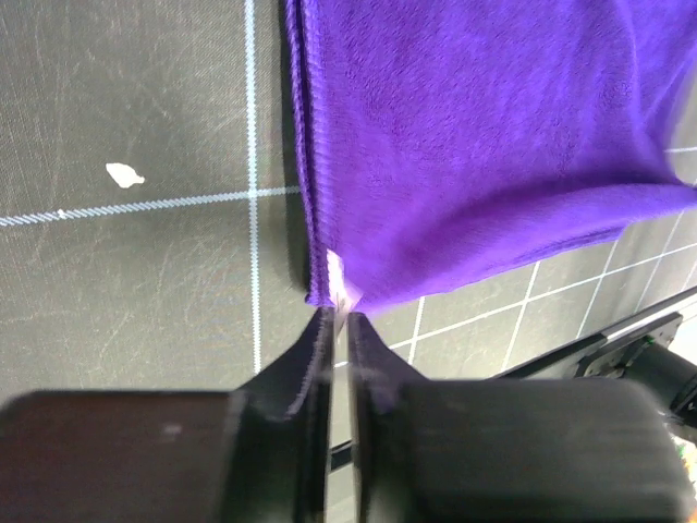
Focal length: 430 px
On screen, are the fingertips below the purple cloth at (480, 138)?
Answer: Yes
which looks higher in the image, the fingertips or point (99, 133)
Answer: Point (99, 133)
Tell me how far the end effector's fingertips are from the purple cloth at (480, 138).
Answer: Approx. 13 cm
